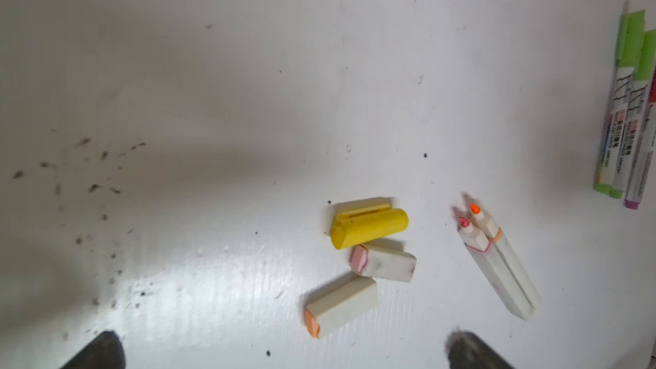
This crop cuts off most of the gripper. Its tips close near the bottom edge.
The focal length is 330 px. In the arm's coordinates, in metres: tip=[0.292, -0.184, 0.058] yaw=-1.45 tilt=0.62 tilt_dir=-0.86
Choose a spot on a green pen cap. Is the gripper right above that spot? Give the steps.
Green pen cap: at (649, 51)
Spot straight below the gripper: (226, 284)
Gap right in the picture ~ 0.381 m
Gap up in the picture ~ 0.112 m
Picture right, in the arm's axes = (cos(yaw), sin(yaw)) = (cos(-1.45), sin(-1.45)) = (0.121, -0.993)
Picture up, in the arm's axes = (-sin(yaw), cos(yaw)) = (0.993, 0.121)
Move = gap right * picture right + gap up * picture up = 0.381 * (0.121, -0.993) + 0.112 * (0.993, 0.121) = (0.157, -0.365) m
New position = tip + move = (0.292, -0.184) + (0.157, -0.365) = (0.449, -0.549) m
Length of the move = sqrt(0.157**2 + (-0.365)**2) = 0.397 m
Lined up (within 0.02 m)? 0.397 >= 0.02, so no
